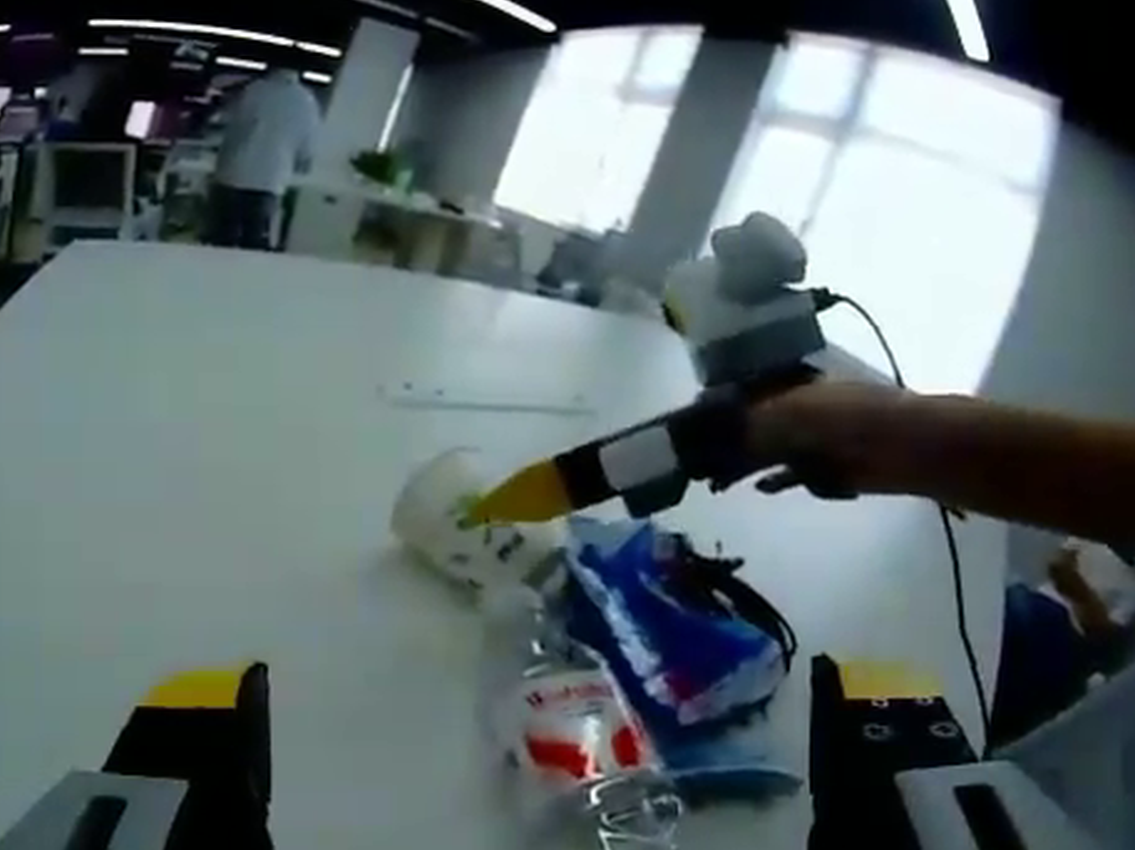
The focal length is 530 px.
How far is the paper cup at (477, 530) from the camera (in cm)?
28.5
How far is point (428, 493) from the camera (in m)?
0.282
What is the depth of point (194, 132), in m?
2.953
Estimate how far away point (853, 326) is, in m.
2.164
